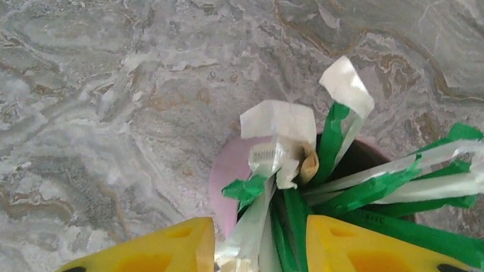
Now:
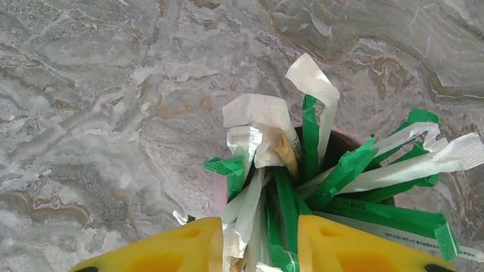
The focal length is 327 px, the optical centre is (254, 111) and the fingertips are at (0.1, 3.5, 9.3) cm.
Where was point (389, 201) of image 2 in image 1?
[410, 217]
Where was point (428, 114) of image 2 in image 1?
[470, 129]
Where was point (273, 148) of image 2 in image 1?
[300, 166]
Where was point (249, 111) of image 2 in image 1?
[272, 122]
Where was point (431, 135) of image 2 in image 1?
[481, 157]
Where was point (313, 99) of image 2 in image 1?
[345, 109]
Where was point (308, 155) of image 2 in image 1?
[323, 163]
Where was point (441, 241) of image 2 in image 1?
out of view
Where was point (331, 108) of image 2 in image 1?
[364, 119]
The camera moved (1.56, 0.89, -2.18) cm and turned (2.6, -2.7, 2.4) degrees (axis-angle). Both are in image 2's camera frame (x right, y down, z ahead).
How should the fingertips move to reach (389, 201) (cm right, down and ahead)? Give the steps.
Match in image 1: (410, 217)
Lens distortion: small
With the camera's turn undone = (410, 217) rotated by (-2.6, 2.7, -2.4) degrees = (437, 229)
Disparity in x = 437 − 389 = 48 px
Pixels from centre = 437 − 254 = 183 px
Depth = (focal length × move right − pixels from centre × move ahead) ÷ disparity = (327 × 1.56 − 183 × (-2.18)) ÷ 48 = (510.12 − (-398.94)) ÷ 48 = 909.06 ÷ 48 = 18.9 cm
Right of the camera = (x − centre x) × depth ÷ focal length = (389 − 254) × 18.9 ÷ 327 = 7.8 cm
Down from the camera = (y − centre y) × depth ÷ focal length = (201 − 111) × 18.9 ÷ 327 = 5.2 cm
From the fingertips = (right, down, depth) − fingertips = (7.8, 5.2, 18.9) − (0.1, 3.5, 9.3) = (7.7, 1.7, 9.6) cm
Between the fingers? no
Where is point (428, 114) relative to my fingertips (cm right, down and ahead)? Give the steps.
Match in image 1: (470, 129)
Lens distortion: small
With the camera's turn undone = (470, 129) rotated by (-2.6, 2.7, -2.4) degrees = (494, 135)
Disparity in x = 494 − 428 = 66 px
Pixels from centre = 494 − 254 = 240 px
Depth = (focal length × move right − pixels from centre × move ahead) ÷ disparity = (327 × 1.56 − 240 × (-2.18)) ÷ 66 = (510.12 − (-523.2)) ÷ 66 = 1033.32 ÷ 66 = 15.7 cm
Right of the camera = (x − centre x) × depth ÷ focal length = (428 − 254) × 15.7 ÷ 327 = 8.4 cm
Down from the camera = (y − centre y) × depth ÷ focal length = (114 − 111) × 15.7 ÷ 327 = 0.1 cm
From the fingertips = (right, down, depth) − fingertips = (8.4, 0.1, 15.7) − (0.1, 3.5, 9.3) = (8.3, -3.4, 6.4) cm
Between the fingers? no
